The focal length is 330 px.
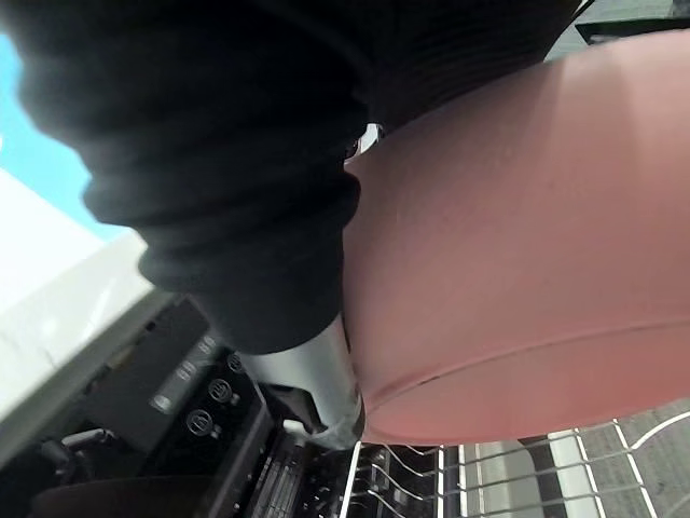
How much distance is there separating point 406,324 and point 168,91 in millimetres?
60

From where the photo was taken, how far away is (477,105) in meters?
0.065

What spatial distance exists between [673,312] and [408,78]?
7.0 cm

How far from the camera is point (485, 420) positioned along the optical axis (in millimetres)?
202

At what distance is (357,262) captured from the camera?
0.076 meters

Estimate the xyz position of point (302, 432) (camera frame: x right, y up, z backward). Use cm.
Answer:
(-1.0, -4.5, -9.1)

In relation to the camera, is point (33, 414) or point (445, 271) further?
point (33, 414)

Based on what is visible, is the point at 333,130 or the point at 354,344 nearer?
the point at 333,130

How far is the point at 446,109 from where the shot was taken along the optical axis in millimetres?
67

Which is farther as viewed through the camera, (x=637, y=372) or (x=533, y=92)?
(x=637, y=372)

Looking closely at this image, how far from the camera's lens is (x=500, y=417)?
0.669ft

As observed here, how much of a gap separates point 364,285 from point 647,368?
191 mm

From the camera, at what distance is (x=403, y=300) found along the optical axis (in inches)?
2.88

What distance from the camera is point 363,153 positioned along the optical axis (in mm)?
77

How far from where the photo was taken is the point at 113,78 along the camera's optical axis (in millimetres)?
38

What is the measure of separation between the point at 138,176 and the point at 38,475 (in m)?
0.177

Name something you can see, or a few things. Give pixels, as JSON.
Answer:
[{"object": "dishwasher control panel", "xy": [210, 393]}]

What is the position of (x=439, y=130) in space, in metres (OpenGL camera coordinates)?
(0.021, 0.029, -0.067)
